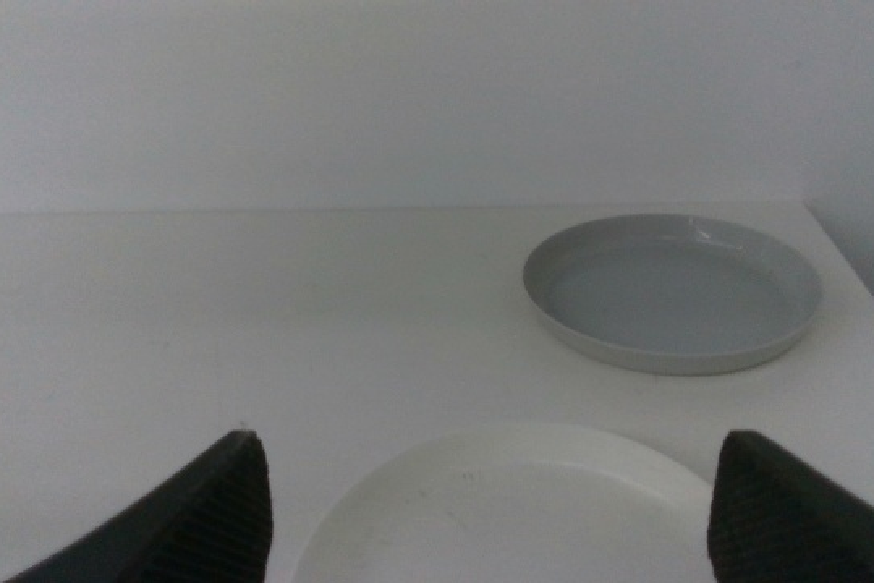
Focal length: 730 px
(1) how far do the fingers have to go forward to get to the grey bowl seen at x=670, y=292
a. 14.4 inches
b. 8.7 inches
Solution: a. 14.4 inches
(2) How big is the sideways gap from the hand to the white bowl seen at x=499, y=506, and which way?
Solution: 0.6 inches right
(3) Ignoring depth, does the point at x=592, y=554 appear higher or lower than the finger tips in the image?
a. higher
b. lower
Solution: b. lower
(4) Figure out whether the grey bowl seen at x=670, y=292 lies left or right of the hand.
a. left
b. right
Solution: b. right
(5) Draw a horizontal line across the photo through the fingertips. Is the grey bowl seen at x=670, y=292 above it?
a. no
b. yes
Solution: b. yes
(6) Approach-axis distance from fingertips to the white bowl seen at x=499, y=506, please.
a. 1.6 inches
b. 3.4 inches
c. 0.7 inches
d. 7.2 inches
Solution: d. 7.2 inches
